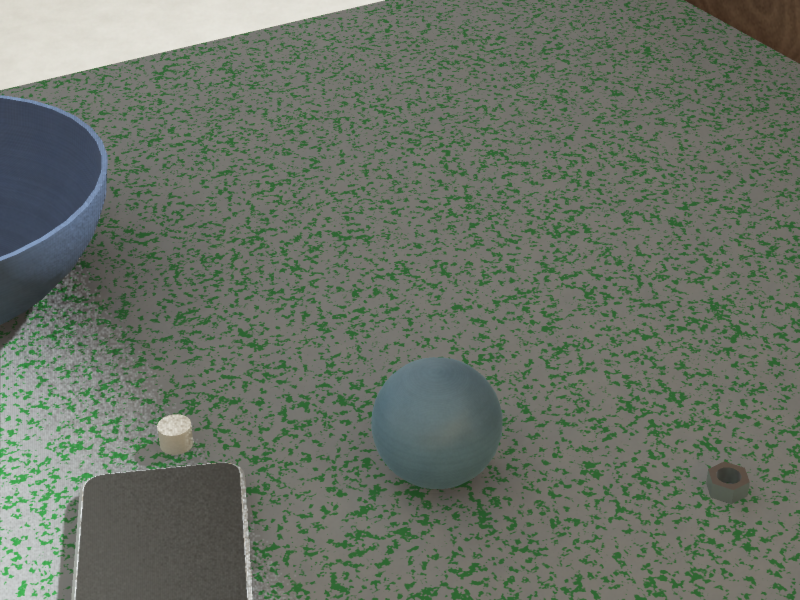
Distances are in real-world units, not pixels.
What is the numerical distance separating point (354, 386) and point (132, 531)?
139mm

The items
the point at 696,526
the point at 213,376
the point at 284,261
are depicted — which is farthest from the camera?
the point at 284,261

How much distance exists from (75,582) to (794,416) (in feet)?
1.083

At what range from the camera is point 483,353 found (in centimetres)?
70.6

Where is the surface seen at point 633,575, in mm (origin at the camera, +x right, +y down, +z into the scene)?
(95, 112, 582)

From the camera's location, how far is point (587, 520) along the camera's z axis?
609 mm

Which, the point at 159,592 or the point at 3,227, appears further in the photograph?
the point at 3,227

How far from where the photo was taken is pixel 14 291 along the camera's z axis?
2.215ft

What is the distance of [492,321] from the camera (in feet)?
2.389

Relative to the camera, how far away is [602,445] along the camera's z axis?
2.126ft

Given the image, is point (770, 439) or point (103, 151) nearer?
point (770, 439)

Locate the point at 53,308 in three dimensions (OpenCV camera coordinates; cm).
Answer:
(-18.0, 0.4, 74.5)

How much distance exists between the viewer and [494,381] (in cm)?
68.8

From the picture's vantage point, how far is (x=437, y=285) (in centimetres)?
75.6

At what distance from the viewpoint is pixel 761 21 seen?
3.270ft

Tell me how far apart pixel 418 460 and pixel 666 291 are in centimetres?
21.3

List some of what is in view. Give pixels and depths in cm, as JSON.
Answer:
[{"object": "ball", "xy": [436, 423], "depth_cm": 59.1}, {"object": "cap", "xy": [175, 434], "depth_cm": 64.2}]

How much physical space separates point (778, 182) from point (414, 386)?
338 millimetres
